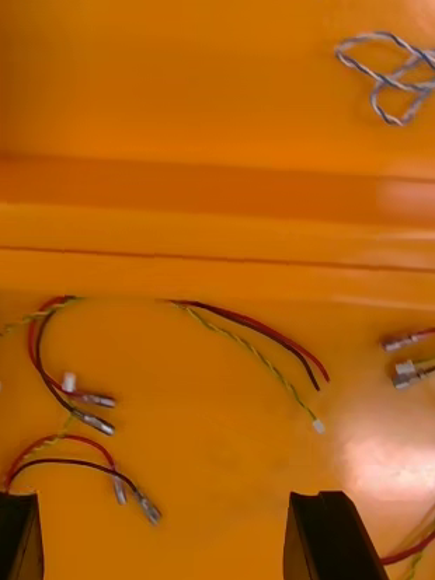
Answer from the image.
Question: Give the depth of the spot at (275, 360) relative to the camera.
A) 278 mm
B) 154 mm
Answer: A

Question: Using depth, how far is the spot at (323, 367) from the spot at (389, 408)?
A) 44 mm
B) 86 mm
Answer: A

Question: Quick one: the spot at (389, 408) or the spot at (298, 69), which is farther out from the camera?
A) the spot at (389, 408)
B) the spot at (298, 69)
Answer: A

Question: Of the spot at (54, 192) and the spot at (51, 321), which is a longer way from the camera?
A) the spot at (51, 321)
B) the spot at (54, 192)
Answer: A

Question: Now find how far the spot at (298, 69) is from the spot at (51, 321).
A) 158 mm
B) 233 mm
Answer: A

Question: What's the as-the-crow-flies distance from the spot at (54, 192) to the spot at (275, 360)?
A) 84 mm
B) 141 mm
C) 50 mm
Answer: B

